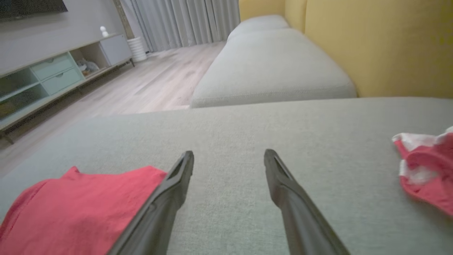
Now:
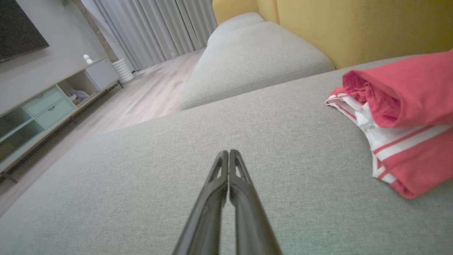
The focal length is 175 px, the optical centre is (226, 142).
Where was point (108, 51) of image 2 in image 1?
[125, 27]
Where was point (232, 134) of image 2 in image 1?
[248, 149]
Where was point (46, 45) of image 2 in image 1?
[65, 10]
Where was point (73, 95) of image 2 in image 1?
[83, 66]
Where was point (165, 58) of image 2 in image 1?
[181, 45]
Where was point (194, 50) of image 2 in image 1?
[211, 42]
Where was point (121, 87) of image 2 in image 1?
[133, 65]
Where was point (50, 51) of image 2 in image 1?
[67, 17]
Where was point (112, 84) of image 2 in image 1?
[124, 61]
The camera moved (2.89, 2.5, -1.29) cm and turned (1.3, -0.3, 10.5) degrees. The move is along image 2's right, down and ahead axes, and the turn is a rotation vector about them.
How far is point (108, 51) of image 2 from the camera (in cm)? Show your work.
Match in image 1: (125, 27)
Lens distortion: small
Corrected for the turn = (125, 27) rotated by (-1.3, 0.3, -10.5) degrees = (109, 53)
Parallax in y = 53 − 51 = 2 px, too small to triangulate
Estimated depth ≈ 277.9 cm
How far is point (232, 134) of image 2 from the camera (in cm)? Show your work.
Match in image 1: (248, 149)
Lens distortion: small
Corrected for the turn = (248, 149) rotated by (-1.3, 0.3, -10.5) degrees = (250, 149)
Parallax in x = 250 − 232 = 18 px
Pixels from centre = 250 − 226 = 24 px
Depth = (focal length × move right − pixels from centre × move ahead) ÷ parallax = (175 × 2.89 − 24 × (-1.29)) ÷ 18 = (505.75 − (-30.96)) ÷ 18 = 536.71 ÷ 18 = 29.8 cm
